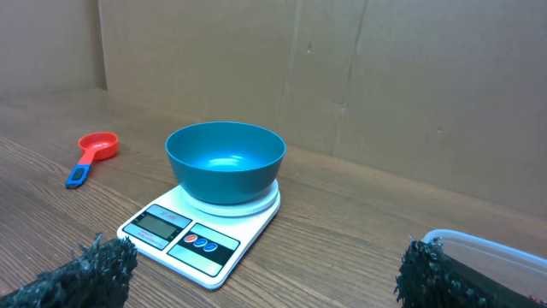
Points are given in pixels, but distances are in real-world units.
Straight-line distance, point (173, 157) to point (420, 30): 47.6 cm.
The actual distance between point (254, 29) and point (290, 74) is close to 13.4 cm.
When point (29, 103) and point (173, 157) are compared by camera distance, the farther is point (29, 103).
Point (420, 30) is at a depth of 49.6 cm.
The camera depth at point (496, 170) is 50.8 cm.
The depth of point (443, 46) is 48.7 cm.
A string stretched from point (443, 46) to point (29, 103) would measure 100.7 cm.
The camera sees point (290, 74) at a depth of 63.4 cm.
